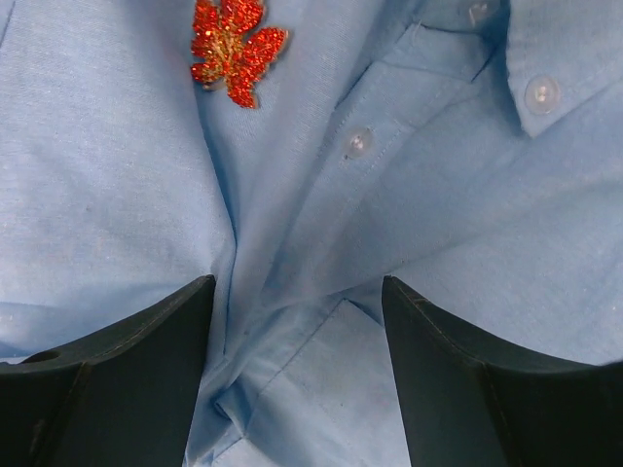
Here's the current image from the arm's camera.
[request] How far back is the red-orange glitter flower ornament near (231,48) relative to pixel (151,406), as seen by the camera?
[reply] about 1.5 in
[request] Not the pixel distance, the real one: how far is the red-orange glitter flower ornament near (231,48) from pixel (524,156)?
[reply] about 4.3 in
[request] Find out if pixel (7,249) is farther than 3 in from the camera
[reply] yes
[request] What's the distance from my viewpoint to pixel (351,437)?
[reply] about 6.6 in
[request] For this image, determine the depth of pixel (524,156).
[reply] about 5.2 in
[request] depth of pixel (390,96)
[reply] about 5.1 in
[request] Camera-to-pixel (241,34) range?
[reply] about 5.1 in
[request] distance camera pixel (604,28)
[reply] about 4.6 in
